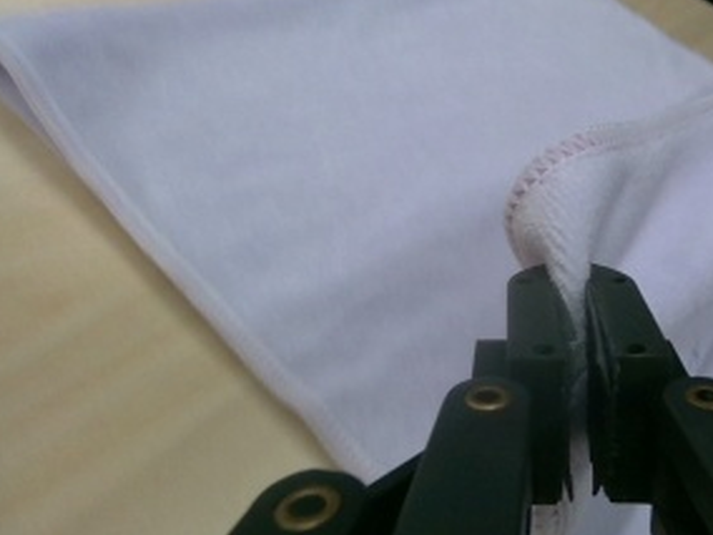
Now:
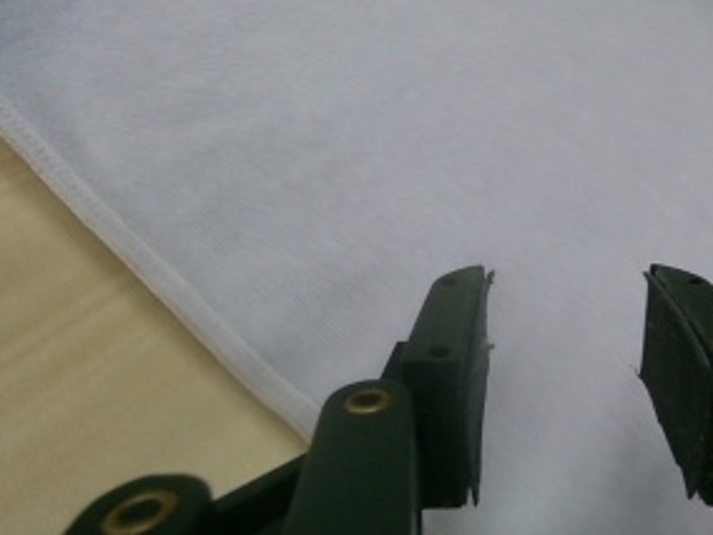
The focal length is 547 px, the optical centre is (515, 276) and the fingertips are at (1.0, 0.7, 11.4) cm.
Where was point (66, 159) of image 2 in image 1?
[133, 199]
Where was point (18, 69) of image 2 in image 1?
[105, 132]
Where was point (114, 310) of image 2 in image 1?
[160, 321]
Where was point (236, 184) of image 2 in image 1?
[268, 221]
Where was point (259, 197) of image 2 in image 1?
[286, 231]
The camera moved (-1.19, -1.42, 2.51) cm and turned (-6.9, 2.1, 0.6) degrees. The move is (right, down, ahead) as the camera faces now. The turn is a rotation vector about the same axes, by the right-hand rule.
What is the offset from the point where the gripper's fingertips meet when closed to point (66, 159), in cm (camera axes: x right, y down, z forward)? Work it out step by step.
Same point in image 1: (133, 199)
Lens distortion: small
Corrected for the turn = (133, 199) rotated by (6.9, -2.1, -0.6) degrees = (91, 132)
Disparity in y = 132 − 159 = -27 px
Pixels from centre = 132 − 276 = -144 px
Depth = (focal length × move down − pixels from centre × move ahead) ÷ disparity = (547 × (-1.42) − (-144) × 2.51) ÷ (-27) = (-776.74 − (-361.44)) ÷ (-27) = -415.3 ÷ (-27) = 15.4 cm
Right of the camera ≈ -12.8 cm
Down from the camera ≈ -3.3 cm
From the fingertips = (right, down, depth) − fingertips = (-12.8, -3.3, 15.4) − (1.0, 0.7, 11.4) = (-13.8, -4.0, 4.0) cm
Would closing now pinch that exact spot? no
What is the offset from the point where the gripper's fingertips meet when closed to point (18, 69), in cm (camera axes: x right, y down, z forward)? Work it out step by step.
Same point in image 1: (105, 132)
Lens distortion: small, but the shift is too small to rely on once the turn is undone
Depth ≈ 17.0 cm
Right of the camera ≈ -15.6 cm
Down from the camera ≈ -6.5 cm
From the fingertips = (right, down, depth) − fingertips = (-15.6, -6.5, 17.0) − (1.0, 0.7, 11.4) = (-16.6, -7.2, 5.6) cm
Would closing now pinch that exact spot? no
